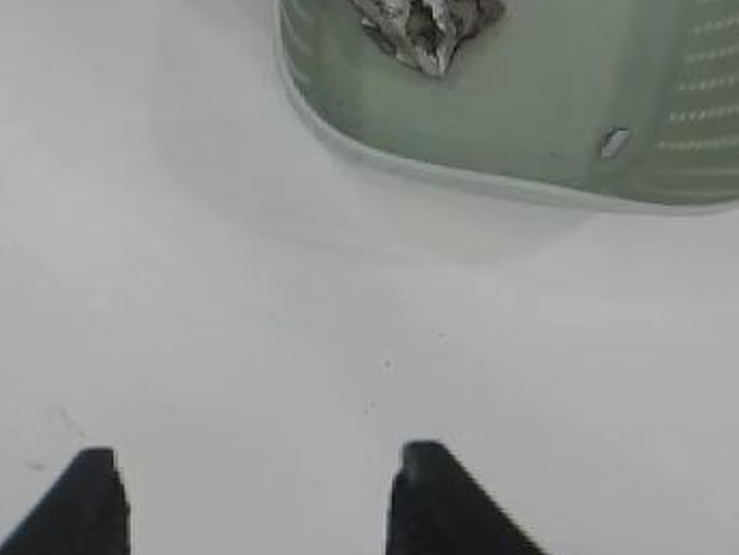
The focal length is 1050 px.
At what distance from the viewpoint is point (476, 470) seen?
0.370 m

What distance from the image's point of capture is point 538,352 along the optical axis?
0.374 m

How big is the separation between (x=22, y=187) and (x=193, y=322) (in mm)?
77

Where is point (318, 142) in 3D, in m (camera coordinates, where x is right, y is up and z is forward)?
(-0.018, 0.048, 0.370)

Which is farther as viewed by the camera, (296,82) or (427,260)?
(427,260)

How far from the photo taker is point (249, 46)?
1.209ft

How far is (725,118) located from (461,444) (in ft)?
0.445

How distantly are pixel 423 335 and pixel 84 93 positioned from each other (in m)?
0.146

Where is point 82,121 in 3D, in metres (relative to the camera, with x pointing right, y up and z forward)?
(-0.101, 0.055, 0.362)

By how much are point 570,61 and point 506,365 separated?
0.109 metres

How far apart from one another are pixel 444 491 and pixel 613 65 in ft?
0.983

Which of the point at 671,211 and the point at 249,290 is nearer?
the point at 671,211

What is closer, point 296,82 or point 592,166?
point 296,82

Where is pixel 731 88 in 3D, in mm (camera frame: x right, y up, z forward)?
(111, 58, 339)

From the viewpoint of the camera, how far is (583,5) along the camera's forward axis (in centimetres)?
37.7

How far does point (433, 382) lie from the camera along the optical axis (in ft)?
1.213

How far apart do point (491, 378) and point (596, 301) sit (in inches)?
1.78

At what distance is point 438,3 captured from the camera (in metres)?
0.350

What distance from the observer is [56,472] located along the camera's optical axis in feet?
1.169

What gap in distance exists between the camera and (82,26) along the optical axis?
14.32 inches

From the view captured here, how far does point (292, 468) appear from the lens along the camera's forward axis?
1.193ft
